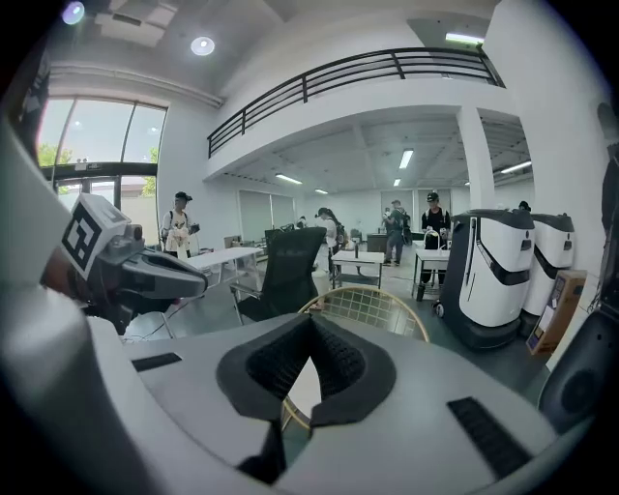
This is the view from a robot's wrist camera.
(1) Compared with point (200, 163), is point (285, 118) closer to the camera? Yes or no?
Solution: yes
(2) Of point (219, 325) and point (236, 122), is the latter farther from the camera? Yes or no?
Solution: yes
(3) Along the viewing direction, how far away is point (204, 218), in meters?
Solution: approx. 3.53 m
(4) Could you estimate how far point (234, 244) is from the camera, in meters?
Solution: approx. 4.21 m
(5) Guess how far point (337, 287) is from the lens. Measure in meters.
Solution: approx. 2.24 m
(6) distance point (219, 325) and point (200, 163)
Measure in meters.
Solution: approx. 4.09 m
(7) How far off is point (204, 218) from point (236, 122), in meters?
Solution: approx. 2.62 m
